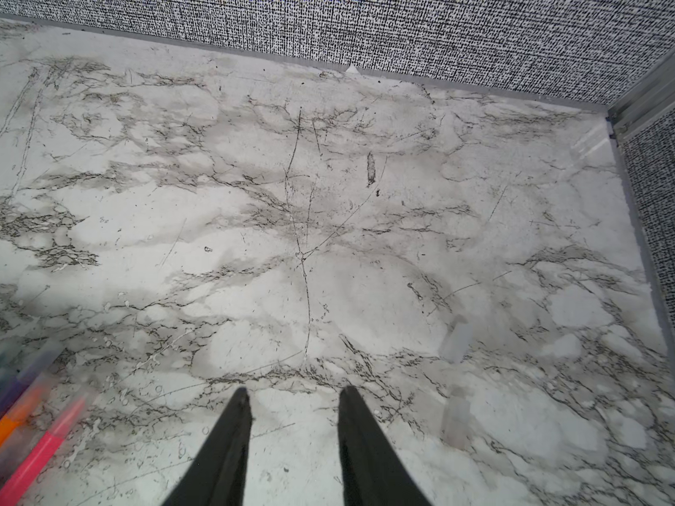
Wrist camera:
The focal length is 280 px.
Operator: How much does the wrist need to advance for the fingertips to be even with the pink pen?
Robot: 6.0cm
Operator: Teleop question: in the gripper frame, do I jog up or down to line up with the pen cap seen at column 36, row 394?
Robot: down
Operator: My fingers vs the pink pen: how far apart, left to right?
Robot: 20.9cm to the left
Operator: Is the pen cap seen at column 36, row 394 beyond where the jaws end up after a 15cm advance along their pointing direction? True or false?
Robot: false
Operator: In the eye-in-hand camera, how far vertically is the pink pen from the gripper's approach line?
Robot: 15.5cm down
